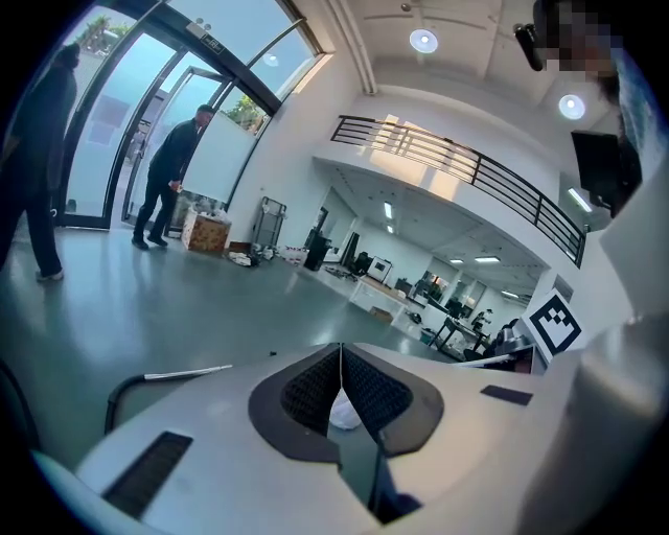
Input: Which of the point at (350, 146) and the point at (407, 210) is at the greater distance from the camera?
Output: point at (407, 210)
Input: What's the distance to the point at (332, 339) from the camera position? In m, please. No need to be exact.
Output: 1.5
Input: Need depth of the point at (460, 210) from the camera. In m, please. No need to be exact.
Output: 2.3
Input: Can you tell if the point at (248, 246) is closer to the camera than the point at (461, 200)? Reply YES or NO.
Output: NO
